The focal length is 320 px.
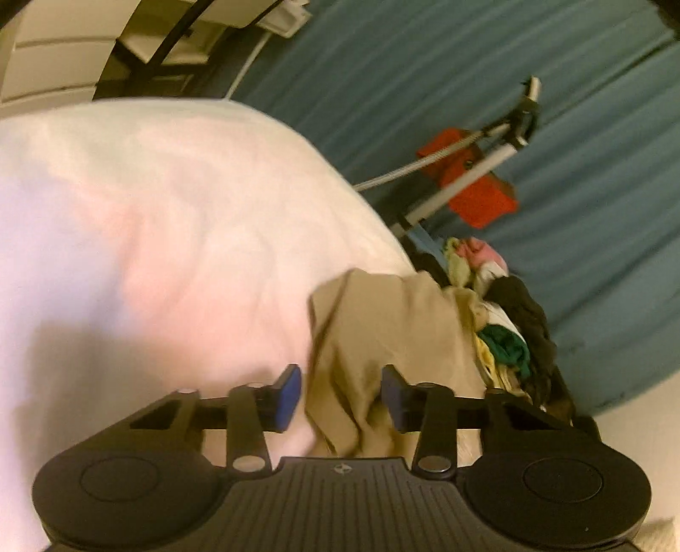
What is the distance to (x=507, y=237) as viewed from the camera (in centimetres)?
127.9

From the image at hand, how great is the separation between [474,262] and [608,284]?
778 millimetres

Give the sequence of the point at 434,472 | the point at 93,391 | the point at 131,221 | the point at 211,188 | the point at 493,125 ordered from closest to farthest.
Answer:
1. the point at 434,472
2. the point at 93,391
3. the point at 131,221
4. the point at 211,188
5. the point at 493,125

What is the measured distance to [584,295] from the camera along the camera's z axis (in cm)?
121.2

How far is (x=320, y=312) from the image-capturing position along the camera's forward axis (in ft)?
0.775

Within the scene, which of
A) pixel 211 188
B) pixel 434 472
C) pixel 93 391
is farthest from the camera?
pixel 211 188

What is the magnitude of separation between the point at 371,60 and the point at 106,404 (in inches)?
58.80

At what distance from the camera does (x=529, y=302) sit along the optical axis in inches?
39.51

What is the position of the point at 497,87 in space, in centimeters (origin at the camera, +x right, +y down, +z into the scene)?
(64.2, -86.5, 100.0)

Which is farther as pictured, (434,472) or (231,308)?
(231,308)

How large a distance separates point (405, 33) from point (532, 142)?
2.366 feet

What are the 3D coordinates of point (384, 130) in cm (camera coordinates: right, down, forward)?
(18.5, -71.9, 124.8)

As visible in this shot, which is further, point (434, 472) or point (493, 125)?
point (493, 125)

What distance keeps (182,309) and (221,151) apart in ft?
0.484

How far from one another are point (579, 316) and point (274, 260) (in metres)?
1.560

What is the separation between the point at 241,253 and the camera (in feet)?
0.688

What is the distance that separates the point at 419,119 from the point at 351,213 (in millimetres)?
1108

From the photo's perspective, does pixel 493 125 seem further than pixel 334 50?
No

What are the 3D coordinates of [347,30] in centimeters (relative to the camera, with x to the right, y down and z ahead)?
(2.6, -119.6, 107.0)

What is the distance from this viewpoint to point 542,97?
948 mm

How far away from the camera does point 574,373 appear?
1413 mm

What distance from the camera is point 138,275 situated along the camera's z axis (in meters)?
0.147

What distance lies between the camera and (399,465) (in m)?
0.062
